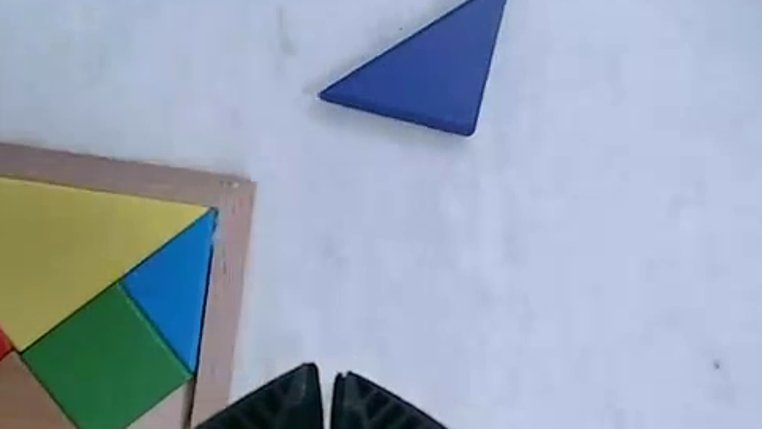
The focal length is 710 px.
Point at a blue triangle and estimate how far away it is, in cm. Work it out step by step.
Location: (429, 63)
Edge pixels: (412, 35), (473, 133)
Size in the image = sqrt((473 - 412)**2 + (133 - 35)**2) = 115 px
Physical size ~ 3.5 cm
Depth = focal length * physical size / size in the image = 710 * 3.5 / 115 = 21.6 cm
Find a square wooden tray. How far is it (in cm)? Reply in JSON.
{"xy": [234, 317], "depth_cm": 22.2}
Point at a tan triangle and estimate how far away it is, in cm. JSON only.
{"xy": [3, 402], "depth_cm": 21.8}
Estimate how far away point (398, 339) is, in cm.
22.5
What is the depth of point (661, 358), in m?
0.229
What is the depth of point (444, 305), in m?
0.225
